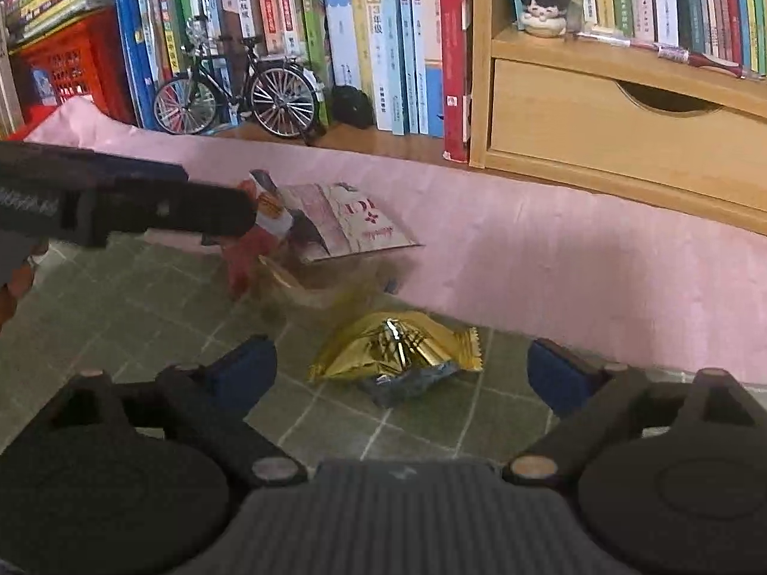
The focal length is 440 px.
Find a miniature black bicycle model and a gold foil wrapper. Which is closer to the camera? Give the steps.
Miniature black bicycle model: at (280, 94), depth ≈ 34.3 cm
Gold foil wrapper: at (382, 342), depth ≈ 16.3 cm
Comparison: 16.3 < 34.3
Closer to the camera: gold foil wrapper
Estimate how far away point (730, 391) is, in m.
0.07
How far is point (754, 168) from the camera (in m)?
0.22
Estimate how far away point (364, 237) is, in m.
0.21
